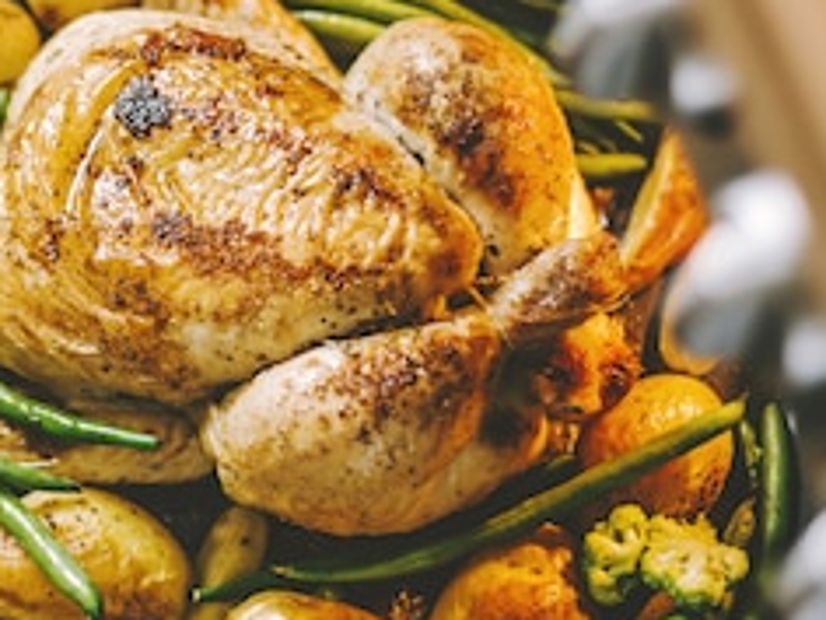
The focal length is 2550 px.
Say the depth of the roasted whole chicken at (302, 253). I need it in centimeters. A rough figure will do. About 64 cm.
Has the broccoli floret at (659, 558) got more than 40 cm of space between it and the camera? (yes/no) Yes.
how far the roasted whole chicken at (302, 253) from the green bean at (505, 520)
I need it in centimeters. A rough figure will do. About 9 cm.
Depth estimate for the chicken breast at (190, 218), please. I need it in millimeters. About 641 mm.
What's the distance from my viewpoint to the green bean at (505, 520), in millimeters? About 668 mm.
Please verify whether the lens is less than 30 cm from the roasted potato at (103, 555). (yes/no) No.
